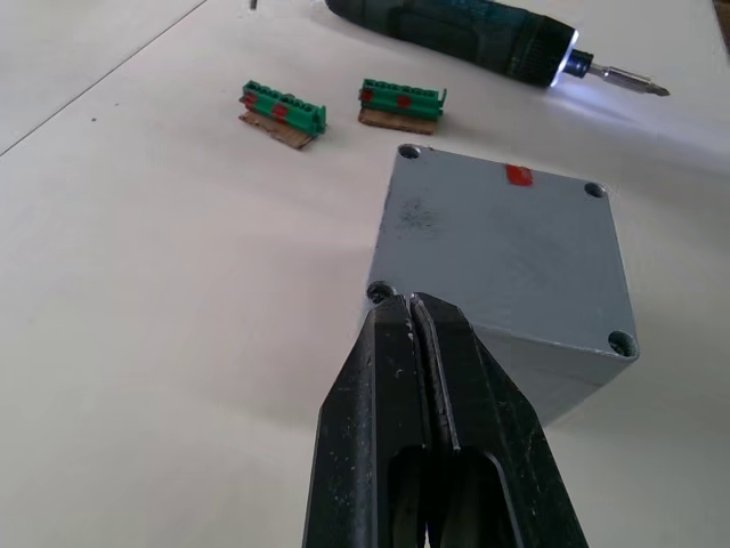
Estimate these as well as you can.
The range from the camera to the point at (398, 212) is 144 mm.
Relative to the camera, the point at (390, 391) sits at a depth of 64 mm.
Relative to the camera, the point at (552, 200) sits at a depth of 154 mm.
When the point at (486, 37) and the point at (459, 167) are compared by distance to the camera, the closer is the point at (459, 167).
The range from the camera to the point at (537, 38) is 276 mm.
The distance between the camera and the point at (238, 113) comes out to 253 mm.
